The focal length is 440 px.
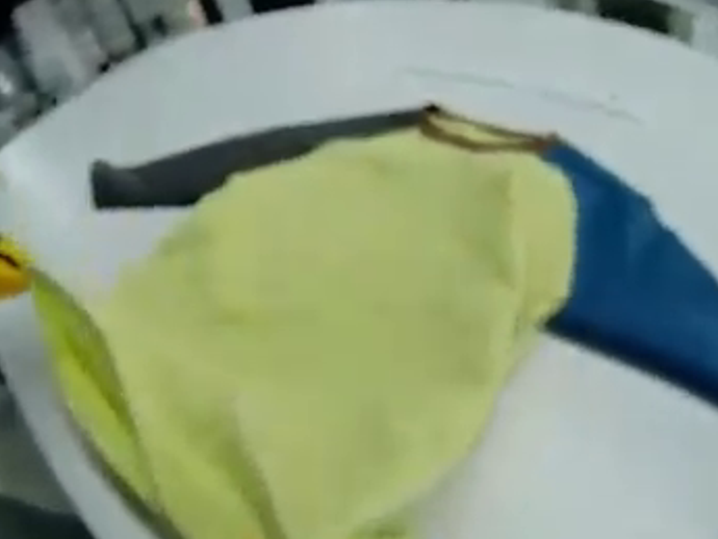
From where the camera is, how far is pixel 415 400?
181mm

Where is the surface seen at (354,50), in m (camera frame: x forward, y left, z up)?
(0.689, -0.003, 0.381)

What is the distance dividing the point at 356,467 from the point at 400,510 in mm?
25

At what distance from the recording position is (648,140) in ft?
1.19

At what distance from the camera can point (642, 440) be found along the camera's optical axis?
0.17m

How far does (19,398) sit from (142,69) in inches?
51.01

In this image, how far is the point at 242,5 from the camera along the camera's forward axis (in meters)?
2.73

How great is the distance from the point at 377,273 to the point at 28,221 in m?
0.57

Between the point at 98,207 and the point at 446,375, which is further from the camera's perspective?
the point at 98,207

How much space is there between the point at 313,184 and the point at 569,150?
22.3 centimetres

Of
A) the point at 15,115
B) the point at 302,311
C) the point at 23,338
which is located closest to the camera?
the point at 302,311

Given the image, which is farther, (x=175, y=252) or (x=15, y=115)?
(x=15, y=115)

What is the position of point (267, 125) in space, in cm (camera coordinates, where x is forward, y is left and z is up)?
(49.4, 10.2, 17.5)

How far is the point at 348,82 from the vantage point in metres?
0.56

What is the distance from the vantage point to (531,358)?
0.21m

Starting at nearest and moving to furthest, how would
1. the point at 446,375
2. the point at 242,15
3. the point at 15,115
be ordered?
the point at 446,375, the point at 242,15, the point at 15,115

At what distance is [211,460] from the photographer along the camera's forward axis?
151 millimetres

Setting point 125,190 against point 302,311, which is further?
point 125,190

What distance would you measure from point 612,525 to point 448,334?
0.404 ft

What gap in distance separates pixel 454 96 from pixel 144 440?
0.46 meters

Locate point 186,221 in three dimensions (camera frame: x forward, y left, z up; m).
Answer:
(0.348, 0.143, 0.045)

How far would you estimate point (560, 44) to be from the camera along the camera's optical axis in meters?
0.61

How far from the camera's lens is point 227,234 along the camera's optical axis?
0.32 metres
